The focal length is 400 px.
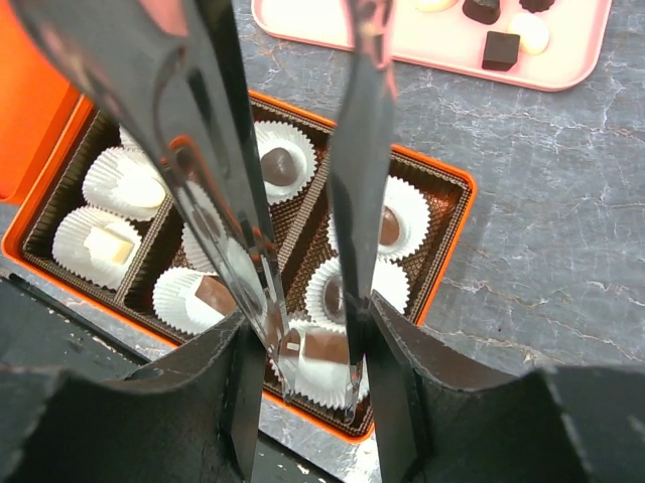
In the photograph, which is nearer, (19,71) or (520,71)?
(520,71)

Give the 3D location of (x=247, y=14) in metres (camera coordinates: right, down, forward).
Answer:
(-0.072, -0.224, 0.384)

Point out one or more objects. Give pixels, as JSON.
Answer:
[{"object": "brown square chocolate", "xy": [325, 347]}]

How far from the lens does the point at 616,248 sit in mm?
304

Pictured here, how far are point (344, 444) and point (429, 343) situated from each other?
9.97 inches

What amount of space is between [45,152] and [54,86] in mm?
72

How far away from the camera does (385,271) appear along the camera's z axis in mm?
291

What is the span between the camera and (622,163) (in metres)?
0.31

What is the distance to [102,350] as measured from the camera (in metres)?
0.34

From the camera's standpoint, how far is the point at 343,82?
14.05 inches

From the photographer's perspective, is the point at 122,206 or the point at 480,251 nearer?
the point at 480,251

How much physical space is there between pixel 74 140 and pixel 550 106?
402 millimetres

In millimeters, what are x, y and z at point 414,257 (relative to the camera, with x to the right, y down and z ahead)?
(72, 11, 303)

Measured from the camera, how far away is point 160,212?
30.9 cm

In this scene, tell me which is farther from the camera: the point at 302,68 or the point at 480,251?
the point at 302,68

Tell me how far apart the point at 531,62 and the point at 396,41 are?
0.12m

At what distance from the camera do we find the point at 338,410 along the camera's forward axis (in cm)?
27.3

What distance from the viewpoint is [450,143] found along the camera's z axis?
335mm
